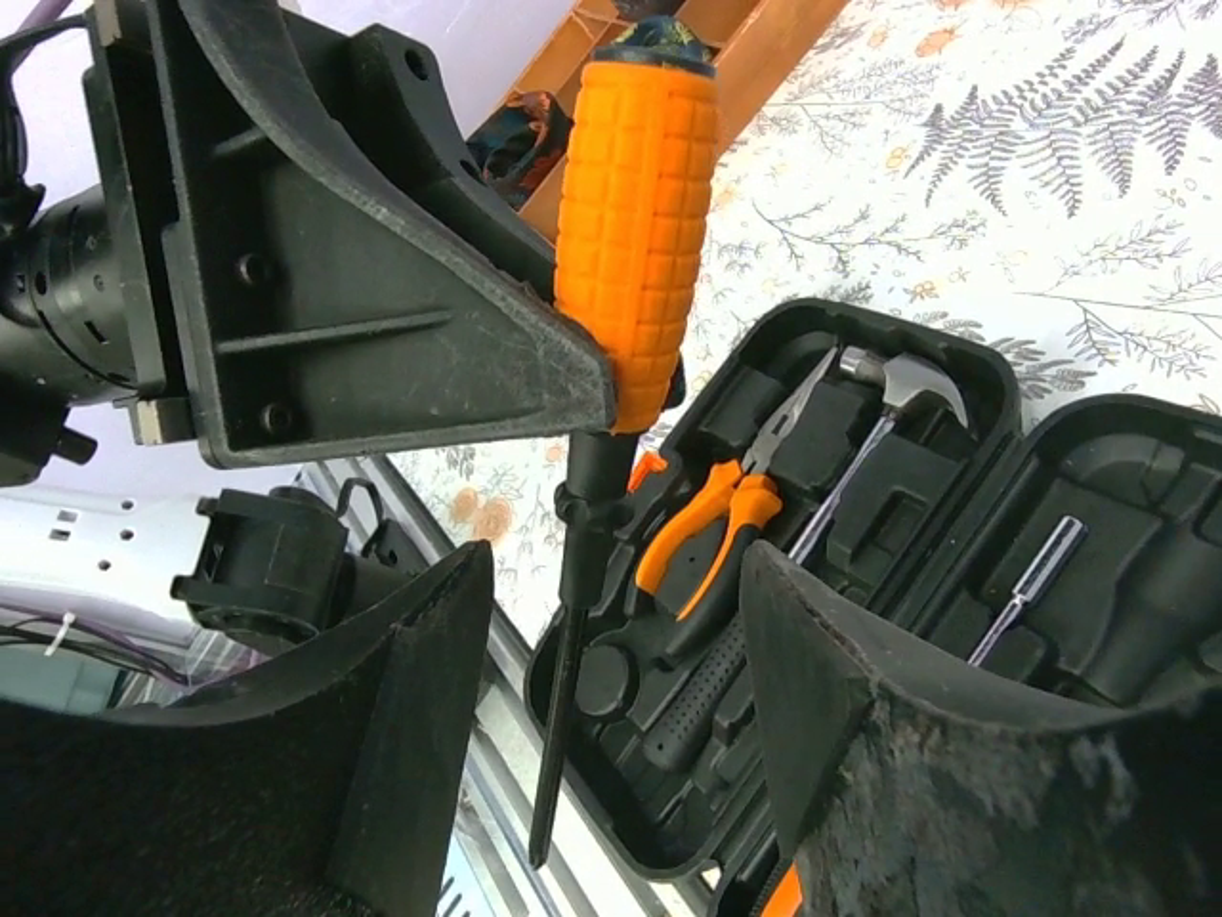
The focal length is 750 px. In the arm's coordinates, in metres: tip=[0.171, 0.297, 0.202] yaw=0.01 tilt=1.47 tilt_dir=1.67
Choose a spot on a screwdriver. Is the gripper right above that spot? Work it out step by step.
Screwdriver: pixel (642, 144)
Spot straight below the gripper: (614, 560)
Error right in the picture ≈ 0.044 m
Error up in the picture ≈ 0.042 m
Picture right, in the arm's axes = (cos(yaw), sin(yaw)) = (cos(0.01), sin(0.01)) = (1.000, 0.010)
Picture up, in the arm's axes = (-sin(yaw), cos(yaw)) = (-0.010, 1.000)
Move = error right × picture right + error up × picture up = 0.044 × (1.000, 0.010) + 0.042 × (-0.010, 1.000) = (0.044, 0.042) m
Target = tip + move = (0.171, 0.297) + (0.044, 0.042) = (0.215, 0.339) m
Distance to move = √(0.044² + 0.042²) = 0.061 m
Lined up (within 0.02 m)? 0.061 ≥ 0.02, so no
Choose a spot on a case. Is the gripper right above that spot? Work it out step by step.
Case: pixel (948, 511)
Spot straight below the gripper: (614, 560)
Error right in the picture ≈ 0.026 m
Error up in the picture ≈ 0.071 m
Picture right, in the arm's axes = (cos(yaw), sin(yaw)) = (cos(0.01), sin(0.01)) = (1.000, 0.010)
Picture up, in the arm's axes = (-sin(yaw), cos(yaw)) = (-0.010, 1.000)
Move = error right × picture right + error up × picture up = 0.026 × (1.000, 0.010) + 0.071 × (-0.010, 1.000) = (0.025, 0.071) m
Target = tip + move = (0.171, 0.297) + (0.025, 0.071) = (0.196, 0.368) m
Distance to move = √(0.025² + 0.071²) = 0.075 m
Lined up (within 0.02 m)? 0.075 ≥ 0.02, so no
